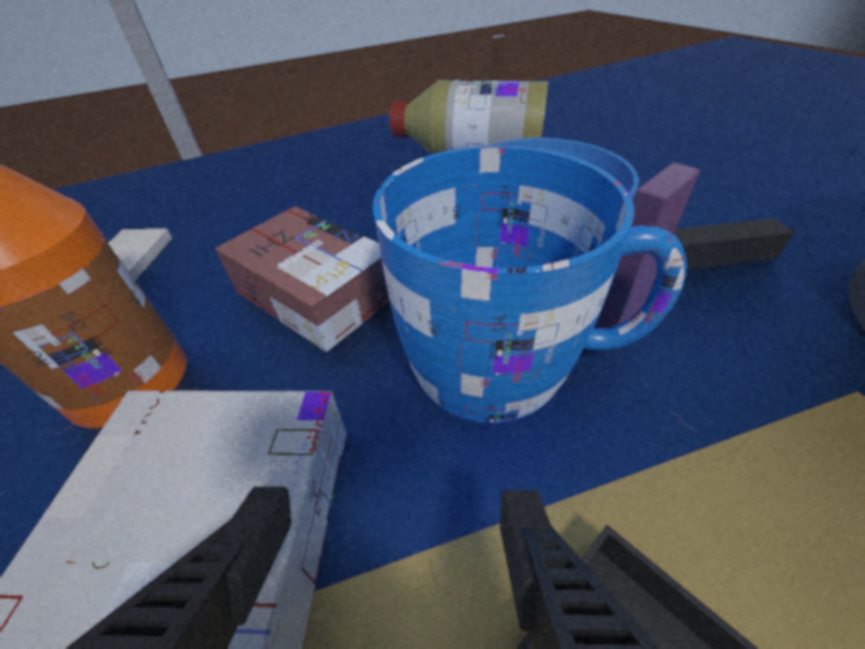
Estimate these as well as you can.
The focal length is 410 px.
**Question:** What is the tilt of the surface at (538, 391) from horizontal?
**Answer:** 81 degrees.

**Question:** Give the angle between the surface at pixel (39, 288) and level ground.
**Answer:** 89 degrees.

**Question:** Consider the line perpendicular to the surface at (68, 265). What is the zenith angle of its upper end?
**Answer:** 90 degrees.

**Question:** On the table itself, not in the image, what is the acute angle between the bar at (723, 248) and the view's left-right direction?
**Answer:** 7 degrees.

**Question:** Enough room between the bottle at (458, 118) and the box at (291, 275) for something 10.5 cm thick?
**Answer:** Yep.

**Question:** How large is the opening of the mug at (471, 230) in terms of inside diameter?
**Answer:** 8.5 cm.

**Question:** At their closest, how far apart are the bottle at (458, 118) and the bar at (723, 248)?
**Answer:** 13.4 cm.

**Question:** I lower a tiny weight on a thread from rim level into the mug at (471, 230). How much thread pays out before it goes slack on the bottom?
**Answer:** 8.9 cm.

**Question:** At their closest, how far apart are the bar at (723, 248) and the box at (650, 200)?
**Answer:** 4.5 cm.

